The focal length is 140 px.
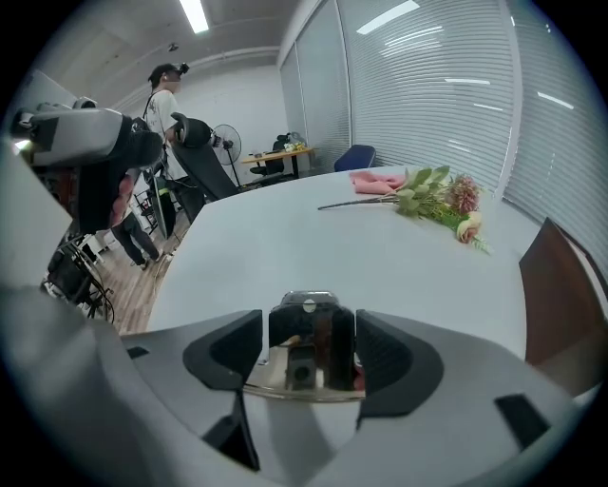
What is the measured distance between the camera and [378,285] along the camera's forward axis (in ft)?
0.454

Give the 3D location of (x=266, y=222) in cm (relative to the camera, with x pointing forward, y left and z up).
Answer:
(27.2, 7.8, 4.1)

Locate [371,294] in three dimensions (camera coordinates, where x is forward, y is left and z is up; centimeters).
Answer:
(13.2, -6.5, -5.1)

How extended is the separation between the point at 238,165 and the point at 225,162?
15.03 inches

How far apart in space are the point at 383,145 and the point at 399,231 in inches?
37.01

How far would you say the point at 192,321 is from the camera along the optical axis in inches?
4.74

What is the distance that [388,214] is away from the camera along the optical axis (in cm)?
24.7

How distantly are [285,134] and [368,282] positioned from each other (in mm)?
3546

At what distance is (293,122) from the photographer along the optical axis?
2232mm

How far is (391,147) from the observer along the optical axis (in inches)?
28.98

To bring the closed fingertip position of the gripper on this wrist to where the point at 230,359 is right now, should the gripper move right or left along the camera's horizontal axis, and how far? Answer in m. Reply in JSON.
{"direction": "left", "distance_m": 0.030}

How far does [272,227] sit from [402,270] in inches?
8.27

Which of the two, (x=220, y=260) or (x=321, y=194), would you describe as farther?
(x=321, y=194)

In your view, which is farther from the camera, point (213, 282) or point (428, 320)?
point (213, 282)

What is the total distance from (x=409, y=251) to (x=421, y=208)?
11.0 centimetres

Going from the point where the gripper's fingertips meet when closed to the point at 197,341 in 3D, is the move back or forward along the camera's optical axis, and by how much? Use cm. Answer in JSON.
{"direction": "back", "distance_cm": 6.4}

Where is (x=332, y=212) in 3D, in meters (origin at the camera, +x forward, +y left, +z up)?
(0.272, -0.050, 0.059)

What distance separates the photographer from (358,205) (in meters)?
0.284

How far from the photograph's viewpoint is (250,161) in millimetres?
1469

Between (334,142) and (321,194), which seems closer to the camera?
(321,194)

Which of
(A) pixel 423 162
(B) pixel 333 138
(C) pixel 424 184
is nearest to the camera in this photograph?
(C) pixel 424 184

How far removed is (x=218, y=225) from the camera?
0.286 meters

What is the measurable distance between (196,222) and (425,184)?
1.740 ft

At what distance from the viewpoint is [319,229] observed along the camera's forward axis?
0.230 meters

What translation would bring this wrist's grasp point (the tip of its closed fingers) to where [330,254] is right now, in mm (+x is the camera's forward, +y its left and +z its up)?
(77, -37, 38)

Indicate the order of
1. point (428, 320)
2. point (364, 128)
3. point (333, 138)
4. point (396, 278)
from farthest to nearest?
point (333, 138)
point (364, 128)
point (396, 278)
point (428, 320)

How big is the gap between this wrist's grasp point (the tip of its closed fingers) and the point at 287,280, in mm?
55
